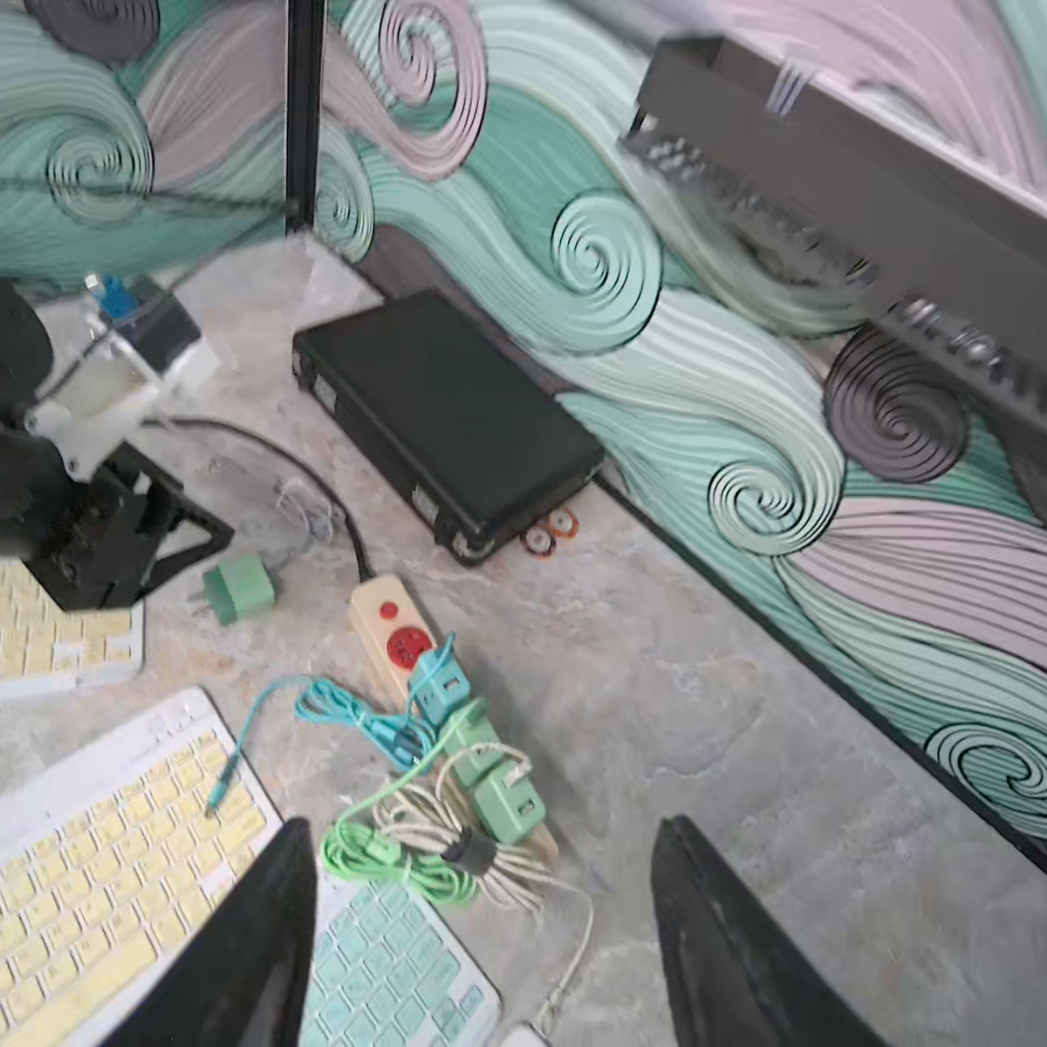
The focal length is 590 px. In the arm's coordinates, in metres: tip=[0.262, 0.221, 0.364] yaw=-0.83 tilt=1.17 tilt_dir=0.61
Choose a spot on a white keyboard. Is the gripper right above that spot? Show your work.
White keyboard: at (16, 932)
Spot straight below the gripper: (299, 989)
Gap right in the picture ~ -0.165 m
Gap up in the picture ~ 0.021 m
Picture right, in the arm's axes = (cos(yaw), sin(yaw)) = (cos(-0.83), sin(-0.83)) = (0.675, -0.738)
Picture up, in the arm's axes = (-sin(yaw), cos(yaw)) = (0.738, 0.675)
Move = gap right * picture right + gap up * picture up = -0.165 * (0.675, -0.738) + 0.021 * (0.738, 0.675) = (-0.096, 0.136) m
Goal = tip + move = (0.262, 0.221) + (-0.096, 0.136) = (0.166, 0.357) m
Distance to move = sqrt((-0.096)**2 + 0.136**2) = 0.166 m
Lined up (within 0.02 m)? 0.166 >= 0.02, so no
